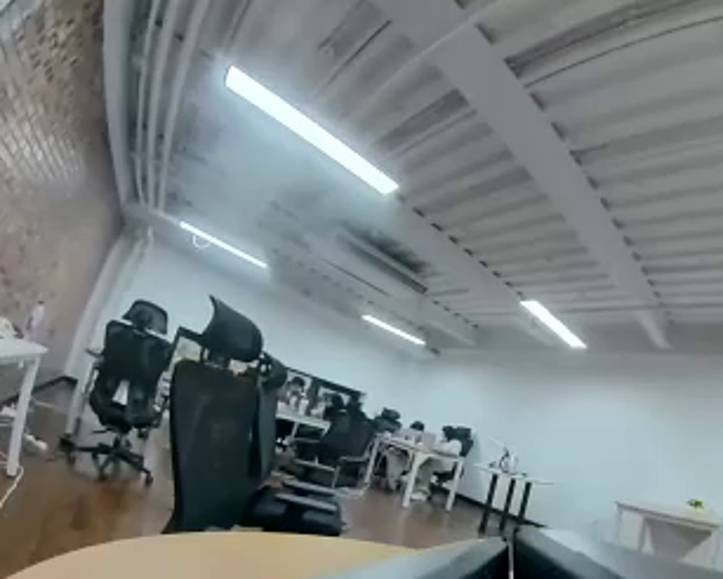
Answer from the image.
(1) In terms of distance from the camera, by what margin does the surface at 368,231 exceed the surface at 352,151?
Solution: about 6.5 ft
(2) In terms of distance from the camera, by what margin does the surface at 422,165 exceed the surface at 229,486?
Solution: about 5.5 ft
(3) what depth is the surface at 337,156 at
Solution: about 7.0 ft
(4) Distance of the surface at 446,100 from the lens?
Solution: about 7.1 ft
